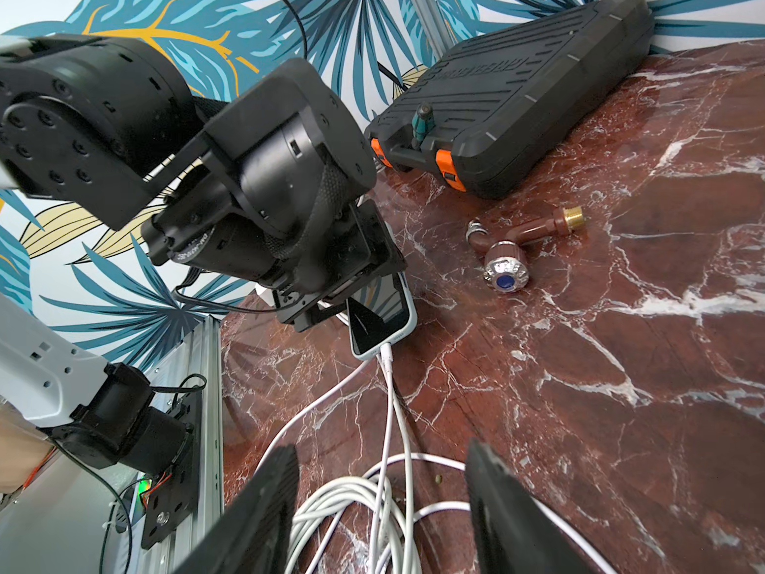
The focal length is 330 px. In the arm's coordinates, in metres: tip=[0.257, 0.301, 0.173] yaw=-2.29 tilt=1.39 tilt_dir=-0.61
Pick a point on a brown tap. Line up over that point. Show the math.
Brown tap: at (508, 249)
Spot straight below the gripper: below the image
Gap right in the image ≈ 0.062 m
Gap up in the image ≈ 0.204 m
Image right, in the arm's axes = (cos(yaw), sin(yaw)) = (cos(-2.29), sin(-2.29)) = (-0.659, -0.752)
Image up, in the arm's axes = (-sin(yaw), cos(yaw)) = (0.752, -0.659)
Move = gap right · image right + gap up · image up = 0.062 · (-0.659, -0.752) + 0.204 · (0.752, -0.659) = (0.113, -0.181) m
Target = tip + move = (0.257, 0.301) + (0.113, -0.181) = (0.370, 0.120) m
Length of the move = √(0.113² + (-0.181)²) = 0.213 m
Already lined up (within 0.02 m)? 0.213 ≥ 0.02, so no
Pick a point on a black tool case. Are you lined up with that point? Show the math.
Black tool case: at (518, 101)
Spot straight below the gripper: below the image
Gap right in the image ≈ 0.135 m
Gap up in the image ≈ 0.362 m
Image right, in the arm's axes = (cos(yaw), sin(yaw)) = (cos(-2.29), sin(-2.29)) = (-0.659, -0.752)
Image up, in the arm's axes = (-sin(yaw), cos(yaw)) = (0.752, -0.659)
Move = gap right · image right + gap up · image up = 0.135 · (-0.659, -0.752) + 0.362 · (0.752, -0.659) = (0.183, -0.340) m
Target = tip + move = (0.257, 0.301) + (0.183, -0.340) = (0.440, -0.039) m
Length of the move = √(0.183² + (-0.340)²) = 0.386 m
Lined up (within 0.02 m)? 0.386 ≥ 0.02, so no
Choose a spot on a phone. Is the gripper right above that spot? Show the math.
Phone: at (382, 315)
Spot straight below the gripper: below the image
Gap right in the image ≈ -0.057 m
Gap up in the image ≈ 0.168 m
Image right, in the arm's axes = (cos(yaw), sin(yaw)) = (cos(-2.29), sin(-2.29)) = (-0.659, -0.752)
Image up, in the arm's axes = (-sin(yaw), cos(yaw)) = (0.752, -0.659)
Move = gap right · image right + gap up · image up = -0.057 · (-0.659, -0.752) + 0.168 · (0.752, -0.659) = (0.164, -0.068) m
Target = tip + move = (0.257, 0.301) + (0.164, -0.068) = (0.421, 0.233) m
Length of the move = √(0.164² + (-0.068)²) = 0.178 m
Lined up (within 0.02 m)? 0.178 ≥ 0.02, so no
